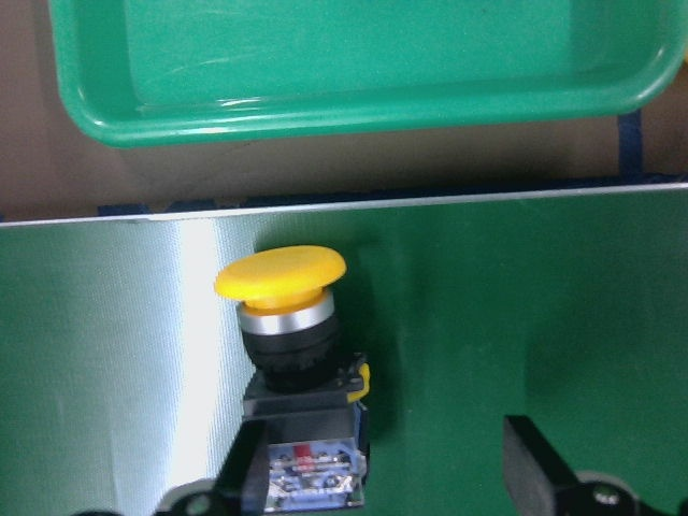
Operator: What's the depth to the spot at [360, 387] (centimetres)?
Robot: Its depth is about 14.7 cm.
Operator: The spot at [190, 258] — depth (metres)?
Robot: I'd estimate 0.175 m.
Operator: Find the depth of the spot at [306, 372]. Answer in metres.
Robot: 0.149 m, roughly.
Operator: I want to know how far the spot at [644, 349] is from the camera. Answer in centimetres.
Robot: Somewhere near 16.5 cm.
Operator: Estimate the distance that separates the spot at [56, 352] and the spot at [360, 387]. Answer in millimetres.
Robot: They're about 118 mm apart.
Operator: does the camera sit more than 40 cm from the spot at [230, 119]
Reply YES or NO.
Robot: NO
